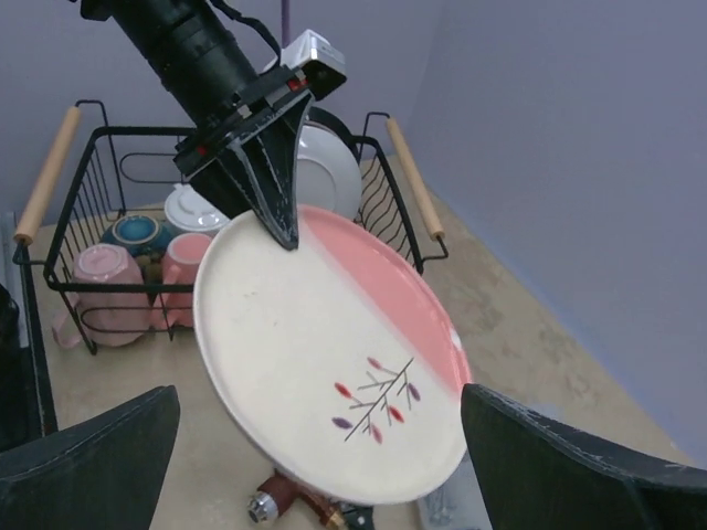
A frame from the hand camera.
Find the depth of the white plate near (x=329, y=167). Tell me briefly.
Close to 71.3 cm.

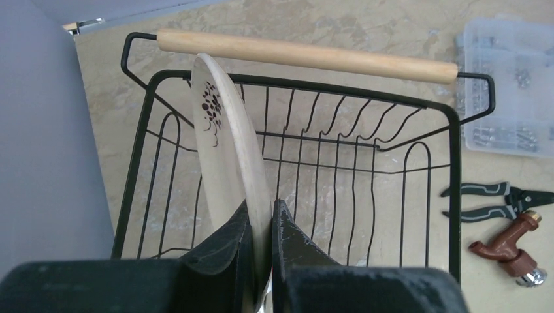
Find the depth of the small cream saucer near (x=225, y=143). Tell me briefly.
Close to 17.8 cm.

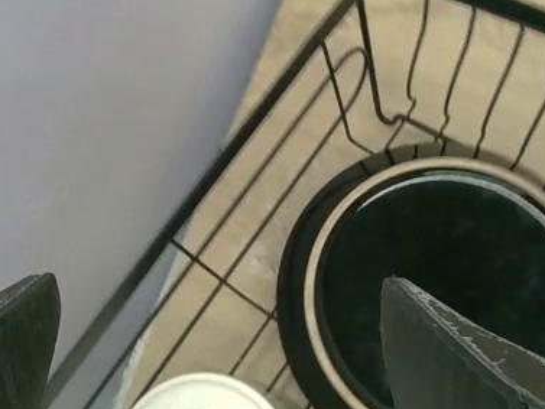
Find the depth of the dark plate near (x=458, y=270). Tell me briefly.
Close to 38.8 cm.

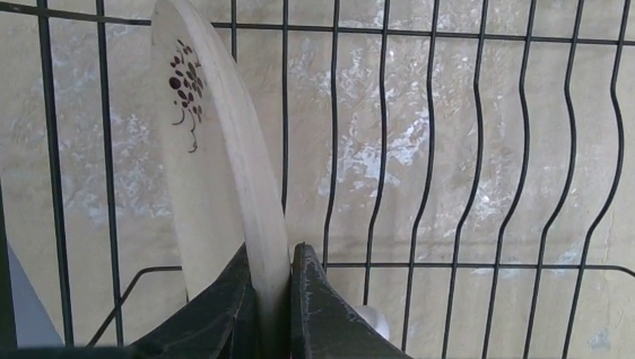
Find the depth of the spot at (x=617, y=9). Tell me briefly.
Close to 28.5 cm.

